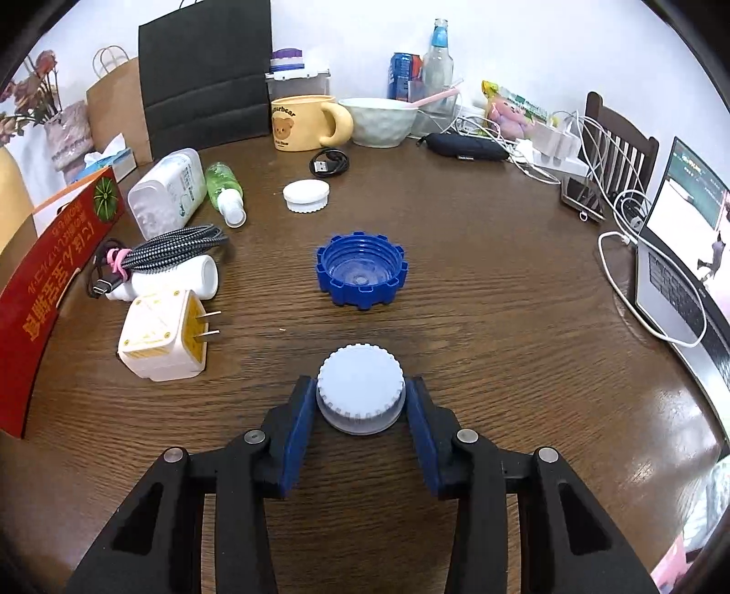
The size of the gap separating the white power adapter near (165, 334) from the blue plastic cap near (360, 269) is 0.057m.
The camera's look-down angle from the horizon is 48°.
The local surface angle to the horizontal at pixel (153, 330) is 1°.
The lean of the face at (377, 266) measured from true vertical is 84°.
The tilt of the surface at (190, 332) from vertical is 5°.
